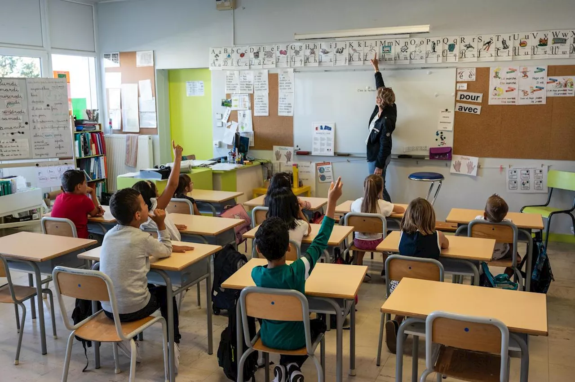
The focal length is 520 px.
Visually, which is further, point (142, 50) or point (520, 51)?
point (142, 50)

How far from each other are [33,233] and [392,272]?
2.58 metres

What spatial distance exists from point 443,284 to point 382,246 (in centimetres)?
82

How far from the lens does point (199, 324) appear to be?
3879mm

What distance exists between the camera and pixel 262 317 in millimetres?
2414

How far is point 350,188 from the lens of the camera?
709 centimetres

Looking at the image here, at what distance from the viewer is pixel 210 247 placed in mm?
3350

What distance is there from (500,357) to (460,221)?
6.19 feet

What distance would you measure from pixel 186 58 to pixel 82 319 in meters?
5.31

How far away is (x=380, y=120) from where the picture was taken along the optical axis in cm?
635

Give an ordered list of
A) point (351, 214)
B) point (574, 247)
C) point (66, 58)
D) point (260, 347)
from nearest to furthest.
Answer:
point (260, 347) → point (351, 214) → point (574, 247) → point (66, 58)

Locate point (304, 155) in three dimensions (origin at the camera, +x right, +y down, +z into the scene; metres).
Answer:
(0.24, -0.50, 7.29)

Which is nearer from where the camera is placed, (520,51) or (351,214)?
(351,214)

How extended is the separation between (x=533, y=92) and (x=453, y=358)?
4509 mm

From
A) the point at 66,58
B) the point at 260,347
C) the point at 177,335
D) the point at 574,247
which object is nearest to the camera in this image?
the point at 260,347

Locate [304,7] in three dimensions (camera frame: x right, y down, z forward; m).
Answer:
(0.22, -2.45, 6.95)

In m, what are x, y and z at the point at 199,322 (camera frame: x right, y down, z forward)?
(-0.66, 0.99, 3.92)

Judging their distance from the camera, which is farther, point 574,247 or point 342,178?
point 342,178

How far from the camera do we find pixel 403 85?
651cm

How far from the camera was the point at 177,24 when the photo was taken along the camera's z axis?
7.81 m

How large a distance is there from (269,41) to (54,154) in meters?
3.20

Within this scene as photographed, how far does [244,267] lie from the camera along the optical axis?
296cm

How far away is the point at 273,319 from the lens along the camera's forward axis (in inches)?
96.7
